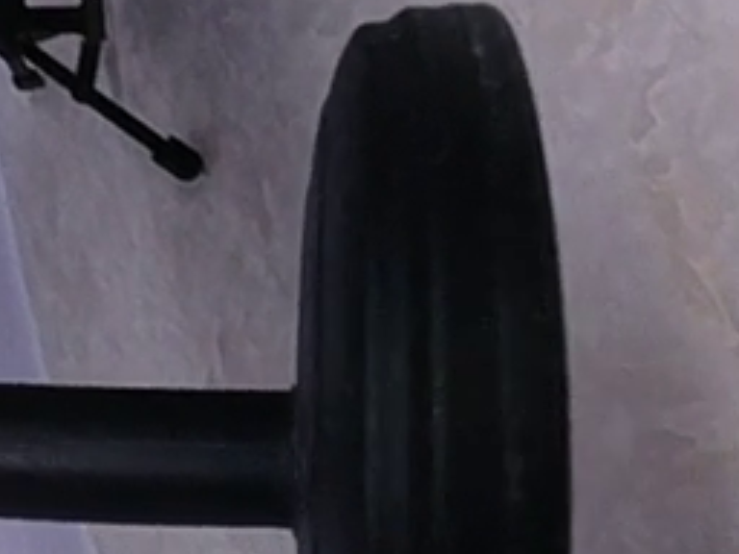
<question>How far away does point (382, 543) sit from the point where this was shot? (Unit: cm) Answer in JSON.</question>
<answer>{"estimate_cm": 7.3}</answer>
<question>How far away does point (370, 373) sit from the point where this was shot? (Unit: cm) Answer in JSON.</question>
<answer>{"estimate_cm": 7.6}</answer>
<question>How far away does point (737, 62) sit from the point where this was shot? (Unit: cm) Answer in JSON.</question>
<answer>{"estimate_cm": 26.2}</answer>
